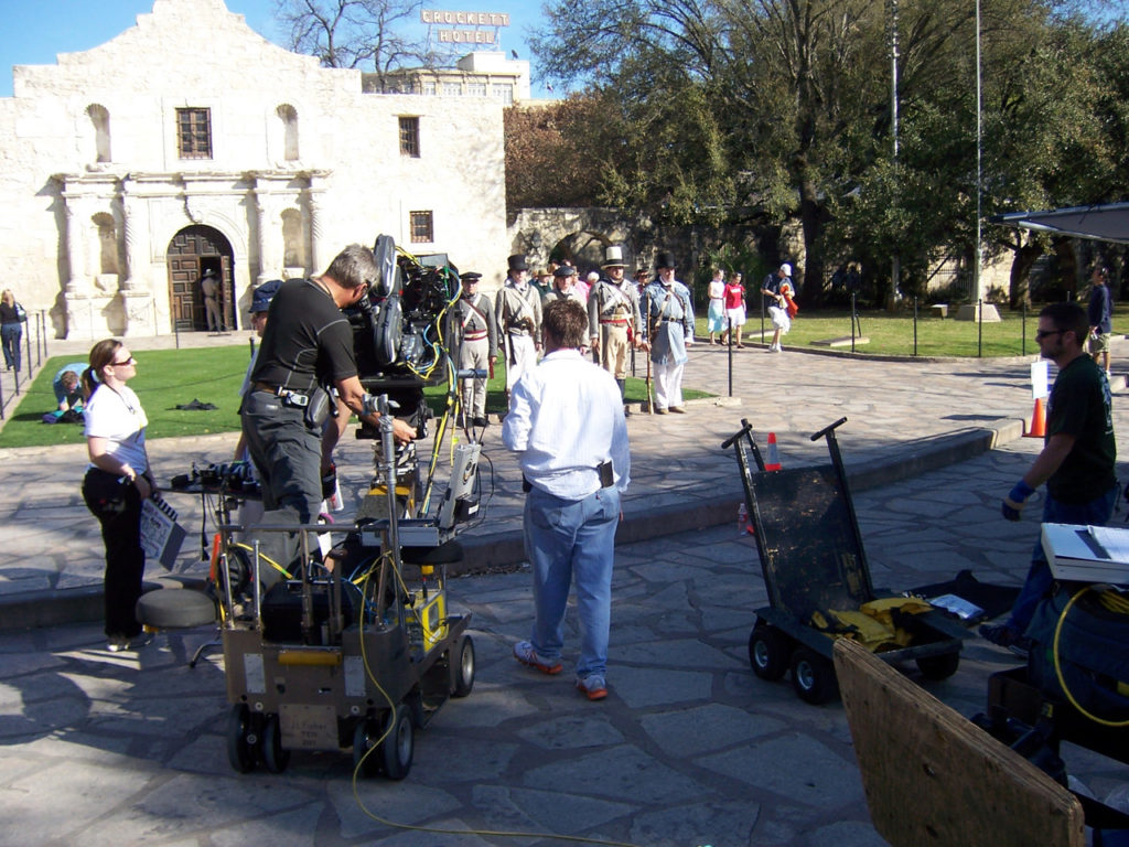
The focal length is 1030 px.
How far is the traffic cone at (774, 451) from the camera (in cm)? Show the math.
Endpoints: (769, 432), (776, 471)
Real span ~ 21.6 cm
Apparent span = sqrt((776 - 769)**2 + (471 - 432)**2) = 40 px
Distance = focal length * real span / apparent span = 1030 * 21.6 / 40 = 556.2 cm
